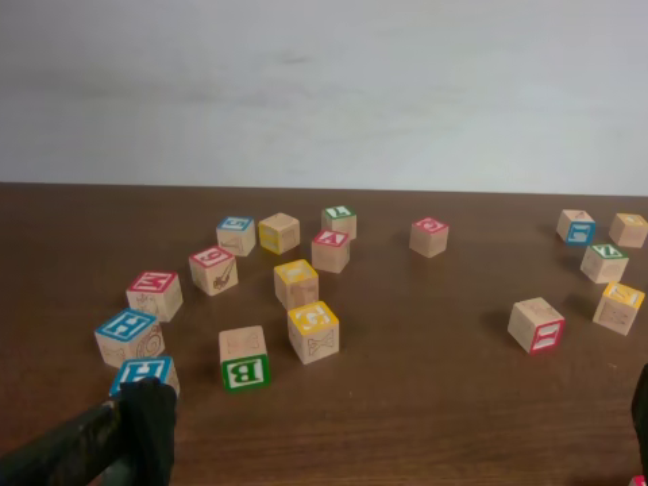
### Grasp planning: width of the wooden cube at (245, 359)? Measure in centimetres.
That'd be about 3.1 cm.

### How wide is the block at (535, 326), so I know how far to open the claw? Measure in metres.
Roughly 0.048 m.

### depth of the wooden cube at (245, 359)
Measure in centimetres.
29.5 cm from the camera.

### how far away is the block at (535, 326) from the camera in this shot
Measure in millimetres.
Approximately 345 mm.

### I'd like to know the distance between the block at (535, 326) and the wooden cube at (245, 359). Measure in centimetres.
Roughly 21.8 cm.

